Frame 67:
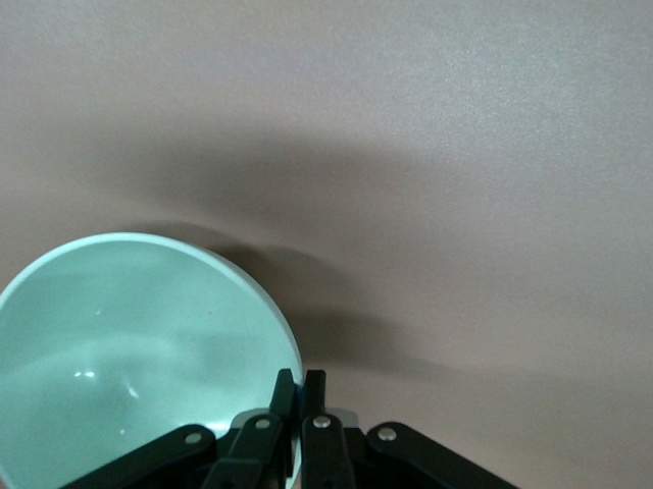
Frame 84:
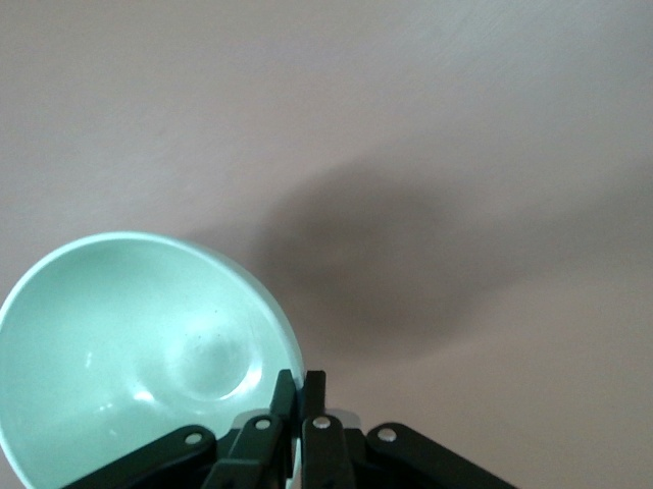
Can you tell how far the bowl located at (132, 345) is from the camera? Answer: The range from the camera to the bowl located at (132, 345) is 7.6 inches.
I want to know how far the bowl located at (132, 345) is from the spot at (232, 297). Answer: The vector from the bowl located at (132, 345) to the spot at (232, 297) has a length of 2.2 inches.
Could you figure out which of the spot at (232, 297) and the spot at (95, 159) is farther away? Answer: Comparing how far the spot at (232, 297) and the spot at (95, 159) are from the camera, the farther is the spot at (95, 159).
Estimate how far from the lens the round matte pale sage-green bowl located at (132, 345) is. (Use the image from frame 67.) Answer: The distance between the lens and the round matte pale sage-green bowl located at (132, 345) is 7.8 inches.
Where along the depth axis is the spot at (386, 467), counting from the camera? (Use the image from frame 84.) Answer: The camera sees the spot at (386, 467) at a depth of 4.0 inches.
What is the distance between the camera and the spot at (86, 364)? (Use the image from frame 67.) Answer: Measured from the camera, the spot at (86, 364) is 7.5 inches away.
